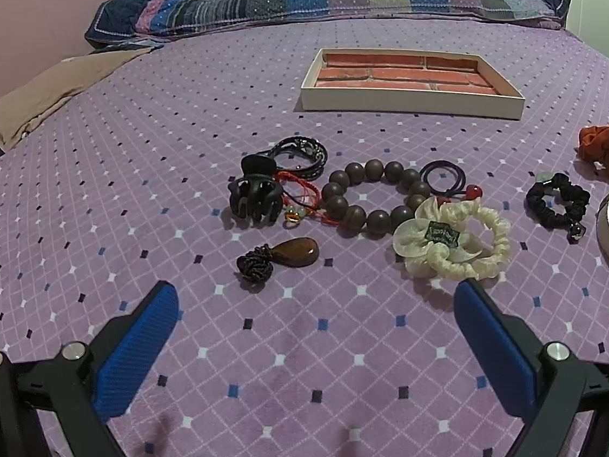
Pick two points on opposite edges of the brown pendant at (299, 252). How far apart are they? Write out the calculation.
Actual span: about 3.8 cm
Endpoints: (271, 257), (319, 249)
Apparent span = sqrt((319 - 271)^2 + (257 - 249)^2) = 49 px
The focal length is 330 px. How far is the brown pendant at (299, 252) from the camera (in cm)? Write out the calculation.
Depth = focal length * actual span / apparent span = 330 * 3.8 / 49 = 25.6 cm
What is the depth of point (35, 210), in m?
0.32
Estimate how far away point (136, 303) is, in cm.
21.9
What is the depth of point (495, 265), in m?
0.20
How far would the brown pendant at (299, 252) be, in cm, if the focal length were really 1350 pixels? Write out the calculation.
Depth = focal length * actual span / apparent span = 1350 * 3.8 / 49 = 104.7 cm
